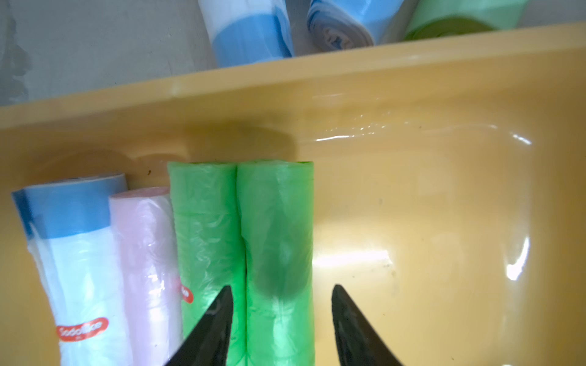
<question>How far away is the pale pink roll @ (143,253) from the hand's fingertips in inches? Number only.</question>
<answer>3.4</answer>
